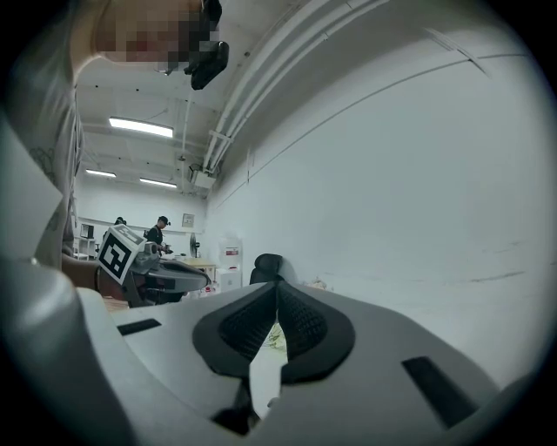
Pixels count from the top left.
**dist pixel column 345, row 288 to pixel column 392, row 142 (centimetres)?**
81.5 centimetres

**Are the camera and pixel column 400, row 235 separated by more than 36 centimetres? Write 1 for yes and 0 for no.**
1

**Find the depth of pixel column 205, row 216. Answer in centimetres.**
474.7 centimetres

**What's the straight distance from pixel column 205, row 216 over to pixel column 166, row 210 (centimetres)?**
153.7 centimetres

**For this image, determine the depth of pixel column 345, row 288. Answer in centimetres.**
62.2 centimetres

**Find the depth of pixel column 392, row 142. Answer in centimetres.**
49.5 centimetres

